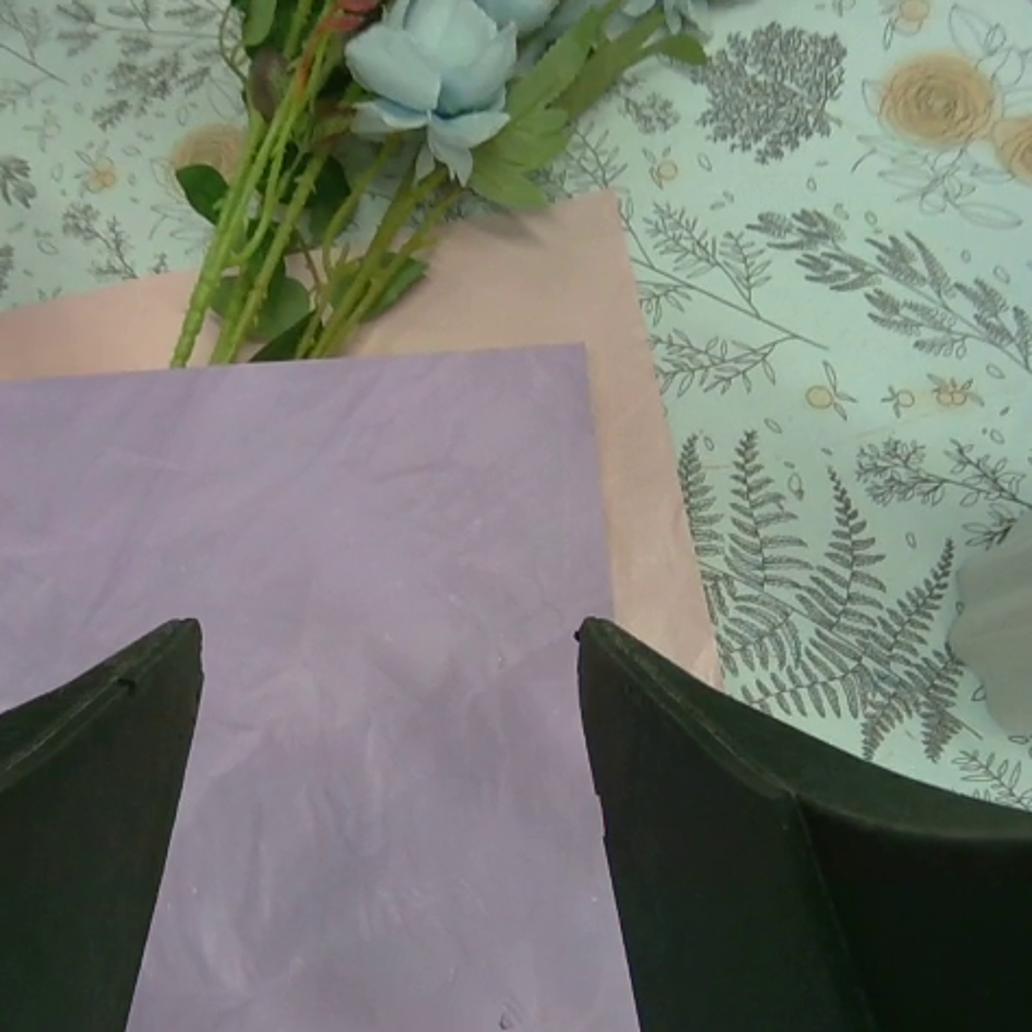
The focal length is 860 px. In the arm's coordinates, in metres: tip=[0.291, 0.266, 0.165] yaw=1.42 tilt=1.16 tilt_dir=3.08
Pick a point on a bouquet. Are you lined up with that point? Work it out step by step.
Bouquet: at (445, 94)
Going straight down, the gripper lands at: (475, 702)
Error right in the picture ≈ 0.000 m
Error up in the picture ≈ 0.196 m
Picture right, in the arm's axes = (cos(yaw), sin(yaw)) = (cos(1.42), sin(1.42)) = (0.150, 0.989)
Picture up, in the arm's axes = (-sin(yaw), cos(yaw)) = (-0.989, 0.150)
Move = error right * picture right + error up * picture up = 0.000 * (0.150, 0.989) + 0.196 * (-0.989, 0.150) = (-0.194, 0.029) m
Target = tip + move = (0.291, 0.266) + (-0.194, 0.029) = (0.097, 0.295) m
Length of the move = sqrt((-0.194)^2 + 0.029^2) = 0.196 m
Lined up (within 0.02 m)? 0.196 >= 0.02, so no
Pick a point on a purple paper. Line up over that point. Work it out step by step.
Purple paper: at (377, 527)
Going straight down, the gripper lands at: (475, 702)
Error right in the picture ≈ -0.033 m
Error up in the picture ≈ 0.061 m
Picture right, in the arm's axes = (cos(yaw), sin(yaw)) = (cos(1.42), sin(1.42)) = (0.150, 0.989)
Picture up, in the arm's axes = (-sin(yaw), cos(yaw)) = (-0.989, 0.150)
Move = error right * picture right + error up * picture up = -0.033 * (0.150, 0.989) + 0.061 * (-0.989, 0.150) = (-0.065, -0.023) m
Target = tip + move = (0.291, 0.266) + (-0.065, -0.023) = (0.226, 0.243) m
Length of the move = sqrt((-0.065)^2 + (-0.023)^2) = 0.069 m
Lined up before the move (within 0.02 m)? 0.069 >= 0.02, so no
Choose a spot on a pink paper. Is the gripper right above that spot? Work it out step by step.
Pink paper: at (547, 277)
Going straight down, the gripper lands at: (475, 702)
Error right in the picture ≈ 0.031 m
Error up in the picture ≈ 0.158 m
Picture right, in the arm's axes = (cos(yaw), sin(yaw)) = (cos(1.42), sin(1.42)) = (0.150, 0.989)
Picture up, in the arm's axes = (-sin(yaw), cos(yaw)) = (-0.989, 0.150)
Move = error right * picture right + error up * picture up = 0.031 * (0.150, 0.989) + 0.158 * (-0.989, 0.150) = (-0.152, 0.054) m
Target = tip + move = (0.291, 0.266) + (-0.152, 0.054) = (0.139, 0.320) m
Length of the move = sqrt((-0.152)^2 + 0.054^2) = 0.161 m
Lined up (within 0.02 m)? 0.161 >= 0.02, so no
